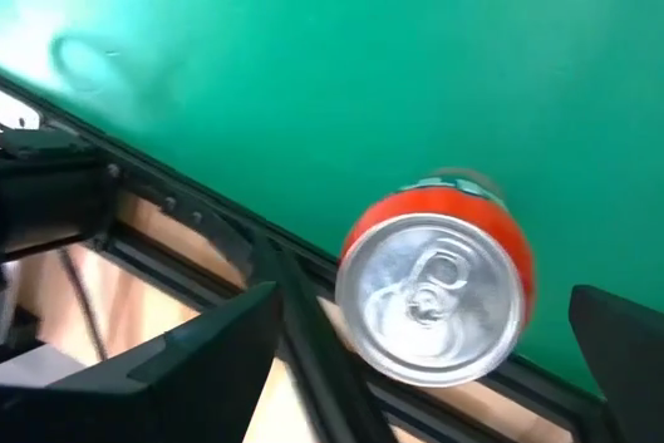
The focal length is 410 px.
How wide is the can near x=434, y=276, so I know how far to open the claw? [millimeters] A grasp on the can near x=434, y=276 requires a jaw opening of about 60 millimeters.
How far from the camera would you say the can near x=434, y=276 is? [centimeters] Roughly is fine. From where the picture was taken, the can near x=434, y=276 is about 12 centimeters away.
